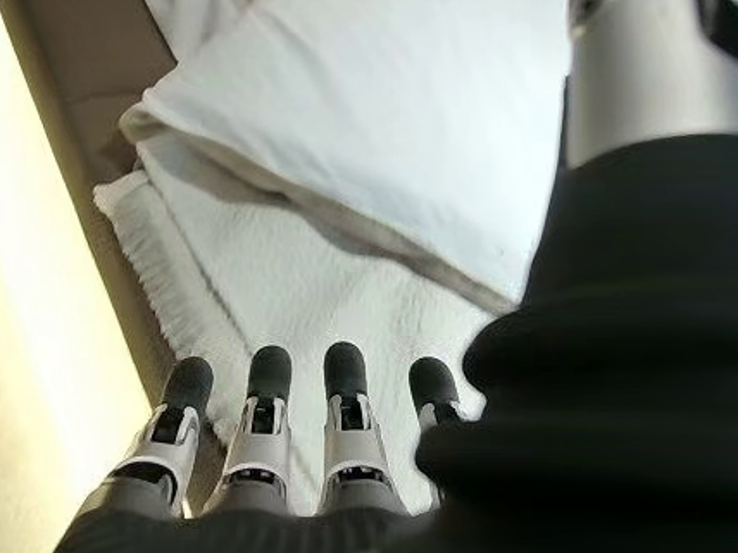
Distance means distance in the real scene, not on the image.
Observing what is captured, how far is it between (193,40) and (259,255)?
33.6cm

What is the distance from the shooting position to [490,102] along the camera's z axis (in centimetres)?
64.4

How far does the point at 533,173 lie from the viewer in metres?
0.640

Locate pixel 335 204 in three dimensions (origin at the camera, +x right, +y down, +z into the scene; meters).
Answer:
(-0.032, -0.070, 0.498)

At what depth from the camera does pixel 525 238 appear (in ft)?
1.868

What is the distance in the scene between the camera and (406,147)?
20.86 inches

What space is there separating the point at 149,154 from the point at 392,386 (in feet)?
1.105

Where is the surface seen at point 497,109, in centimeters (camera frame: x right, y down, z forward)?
(15.2, -20.2, 64.4)

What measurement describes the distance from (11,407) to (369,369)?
439 mm

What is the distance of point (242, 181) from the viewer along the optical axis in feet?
1.697

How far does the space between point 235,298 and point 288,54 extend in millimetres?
255

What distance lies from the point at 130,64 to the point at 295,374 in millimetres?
440

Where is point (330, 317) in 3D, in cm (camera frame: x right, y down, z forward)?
(-3.7, 3.7, 49.3)

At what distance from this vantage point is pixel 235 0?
0.619 meters

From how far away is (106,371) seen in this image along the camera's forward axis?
58.0 cm

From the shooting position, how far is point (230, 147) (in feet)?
1.594

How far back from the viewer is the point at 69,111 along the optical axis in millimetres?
550

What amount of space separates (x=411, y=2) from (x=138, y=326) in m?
0.491
